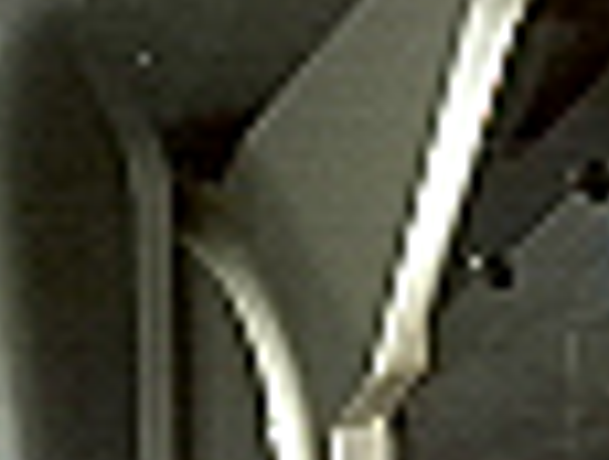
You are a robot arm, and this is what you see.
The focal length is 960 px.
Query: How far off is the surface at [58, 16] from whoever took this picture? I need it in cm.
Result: 27.4cm
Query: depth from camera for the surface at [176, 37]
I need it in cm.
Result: 33.3cm
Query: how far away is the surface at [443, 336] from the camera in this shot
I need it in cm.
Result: 21.9cm
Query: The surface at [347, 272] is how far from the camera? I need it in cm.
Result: 22.2cm
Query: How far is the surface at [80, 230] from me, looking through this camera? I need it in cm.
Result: 26.4cm
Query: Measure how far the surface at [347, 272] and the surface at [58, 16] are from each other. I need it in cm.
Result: 11.7cm
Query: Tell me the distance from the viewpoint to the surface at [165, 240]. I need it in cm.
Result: 25.5cm
